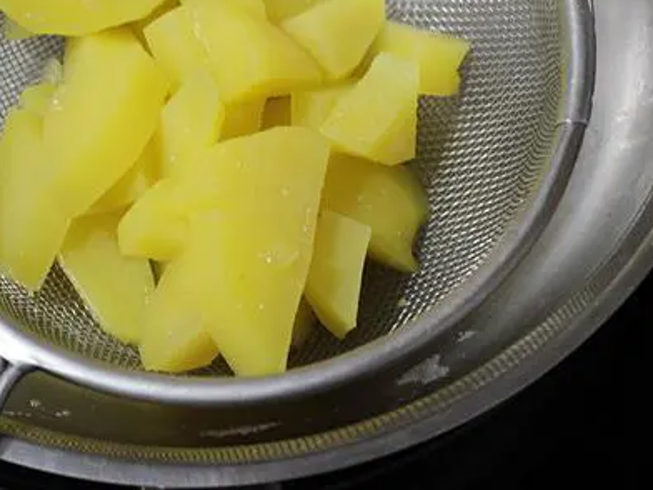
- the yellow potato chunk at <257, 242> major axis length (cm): 6.7
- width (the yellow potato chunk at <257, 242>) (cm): 3.3
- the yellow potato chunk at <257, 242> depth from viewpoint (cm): 46.1
